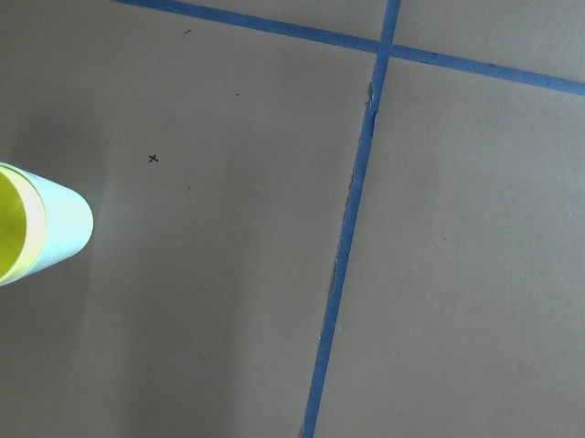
The distance between the camera and the spot at pixel (473, 22) comes out to 347 mm.
From the lens, the spot at pixel (97, 349) is about 339 mm away.
The camera sees the spot at pixel (288, 319) at a depth of 343 mm.
The real-world distance between the spot at pixel (284, 63) and the spot at pixel (97, 349) is approximately 276 mm.
The range from the camera to the spot at pixel (284, 63) is 343 mm.
The distance from the camera to the spot at pixel (30, 347) is 337 mm.
